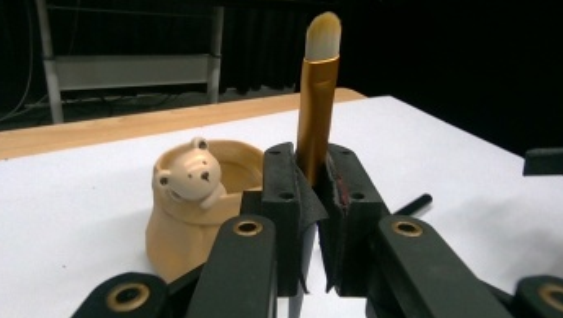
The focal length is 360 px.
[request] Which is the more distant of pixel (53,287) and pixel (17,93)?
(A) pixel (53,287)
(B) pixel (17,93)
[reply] (B)
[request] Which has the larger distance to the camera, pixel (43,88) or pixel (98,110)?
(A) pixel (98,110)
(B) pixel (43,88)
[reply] (A)
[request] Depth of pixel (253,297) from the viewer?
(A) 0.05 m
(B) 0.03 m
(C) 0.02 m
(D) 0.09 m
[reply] (A)
